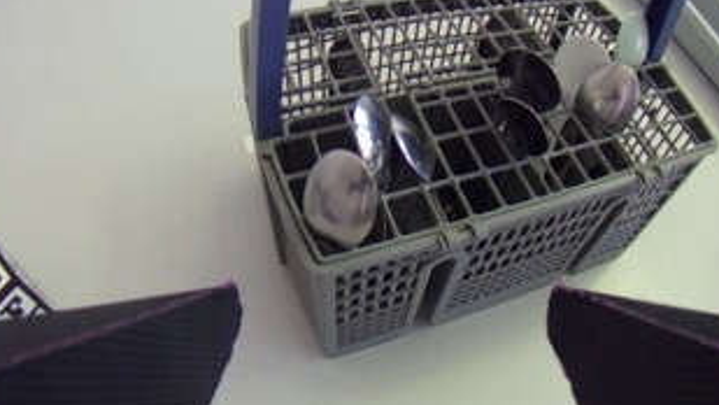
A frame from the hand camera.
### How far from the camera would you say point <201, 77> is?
399 millimeters

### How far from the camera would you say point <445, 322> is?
299 millimeters

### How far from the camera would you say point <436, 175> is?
214 millimeters

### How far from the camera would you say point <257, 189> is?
345 millimeters

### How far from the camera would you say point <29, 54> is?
413 millimeters

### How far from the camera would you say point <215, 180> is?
347 millimeters

